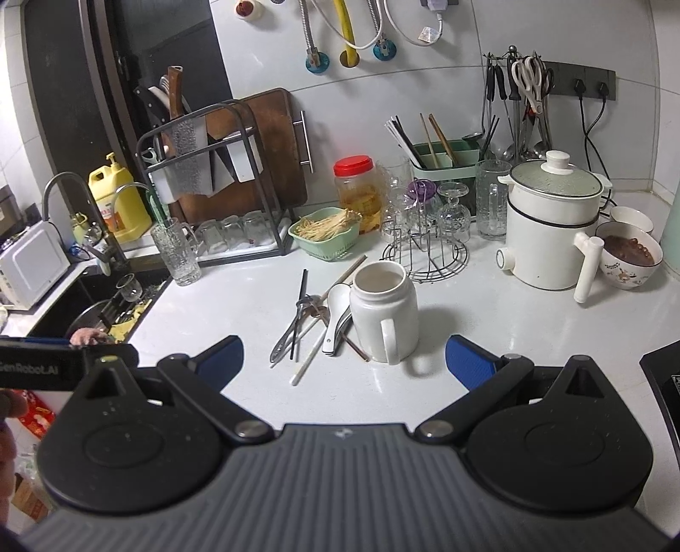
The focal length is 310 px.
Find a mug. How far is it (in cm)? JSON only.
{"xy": [383, 303], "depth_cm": 36.0}
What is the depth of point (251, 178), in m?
0.625
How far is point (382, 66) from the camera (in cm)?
60.7
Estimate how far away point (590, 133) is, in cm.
59.2
